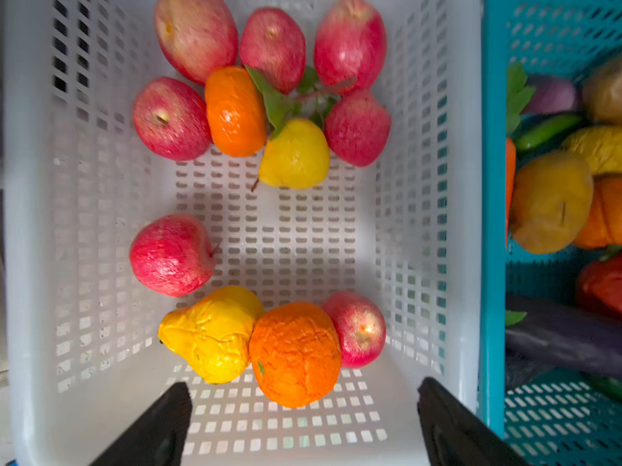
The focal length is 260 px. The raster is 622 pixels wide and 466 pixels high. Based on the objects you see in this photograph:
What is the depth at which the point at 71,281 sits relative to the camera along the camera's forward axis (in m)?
0.154

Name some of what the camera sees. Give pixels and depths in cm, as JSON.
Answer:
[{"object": "white basket", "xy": [34, 242], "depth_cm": 13.5}, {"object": "orange", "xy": [294, 355], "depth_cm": 16.1}]

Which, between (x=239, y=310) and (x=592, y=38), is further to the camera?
(x=592, y=38)

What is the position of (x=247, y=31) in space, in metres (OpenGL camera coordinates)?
(-0.050, 0.146, -0.207)

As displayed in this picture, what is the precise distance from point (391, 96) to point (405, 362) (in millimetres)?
207

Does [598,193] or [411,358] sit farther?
[598,193]

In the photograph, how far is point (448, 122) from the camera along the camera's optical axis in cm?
17.8

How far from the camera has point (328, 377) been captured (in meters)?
0.169

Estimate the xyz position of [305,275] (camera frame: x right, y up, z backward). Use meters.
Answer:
(-0.005, -0.039, -0.251)

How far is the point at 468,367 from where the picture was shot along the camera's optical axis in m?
0.165

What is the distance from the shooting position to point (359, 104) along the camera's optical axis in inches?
8.11

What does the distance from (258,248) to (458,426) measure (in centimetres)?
19.9

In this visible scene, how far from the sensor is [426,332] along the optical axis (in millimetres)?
194

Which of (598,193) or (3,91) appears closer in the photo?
(3,91)

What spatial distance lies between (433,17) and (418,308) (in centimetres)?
19.4

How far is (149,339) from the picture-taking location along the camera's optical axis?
21.6 cm

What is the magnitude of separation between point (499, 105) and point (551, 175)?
113 mm

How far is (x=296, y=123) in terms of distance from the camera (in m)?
0.204
